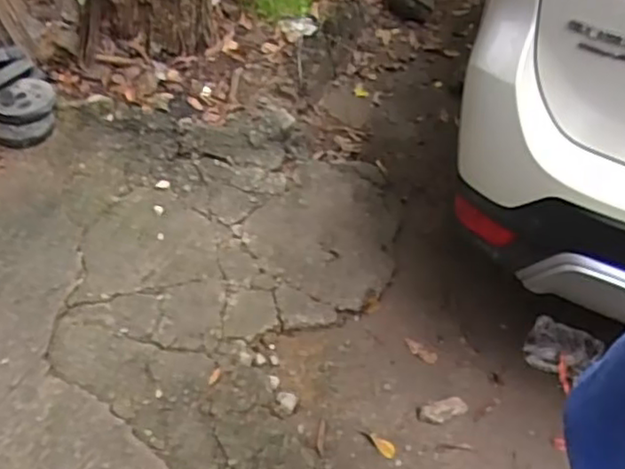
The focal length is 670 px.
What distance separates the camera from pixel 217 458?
1.35 metres

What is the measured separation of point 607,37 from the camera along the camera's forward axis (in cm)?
99.4

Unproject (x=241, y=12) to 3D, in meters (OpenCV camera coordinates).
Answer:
(-0.256, -0.792, 2.414)

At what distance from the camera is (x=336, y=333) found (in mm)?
1696

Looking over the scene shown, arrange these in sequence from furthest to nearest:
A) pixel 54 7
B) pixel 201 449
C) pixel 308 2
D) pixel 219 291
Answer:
pixel 308 2 → pixel 54 7 → pixel 219 291 → pixel 201 449

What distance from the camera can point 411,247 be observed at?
6.474ft

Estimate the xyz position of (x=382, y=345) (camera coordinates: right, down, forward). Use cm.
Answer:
(17.5, 27.8, 169.4)

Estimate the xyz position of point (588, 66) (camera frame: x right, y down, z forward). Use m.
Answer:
(0.421, -0.257, 1.025)

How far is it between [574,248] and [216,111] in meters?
1.25

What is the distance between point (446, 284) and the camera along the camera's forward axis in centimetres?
187.5

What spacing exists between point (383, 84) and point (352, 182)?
69.8cm

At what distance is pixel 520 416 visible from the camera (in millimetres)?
1546

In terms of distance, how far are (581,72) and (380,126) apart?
1.41m

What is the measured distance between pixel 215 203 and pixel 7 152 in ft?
1.83

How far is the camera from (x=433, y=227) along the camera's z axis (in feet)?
6.70

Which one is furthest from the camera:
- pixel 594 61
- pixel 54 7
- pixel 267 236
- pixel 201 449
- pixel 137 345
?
pixel 54 7

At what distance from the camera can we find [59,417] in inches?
52.07

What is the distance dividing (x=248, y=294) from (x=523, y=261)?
28.05 inches

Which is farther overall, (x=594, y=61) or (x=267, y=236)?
(x=267, y=236)

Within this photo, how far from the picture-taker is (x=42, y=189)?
1741 mm

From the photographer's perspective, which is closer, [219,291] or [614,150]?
[614,150]

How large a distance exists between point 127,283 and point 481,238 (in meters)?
0.83

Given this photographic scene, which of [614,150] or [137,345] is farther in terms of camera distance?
[137,345]
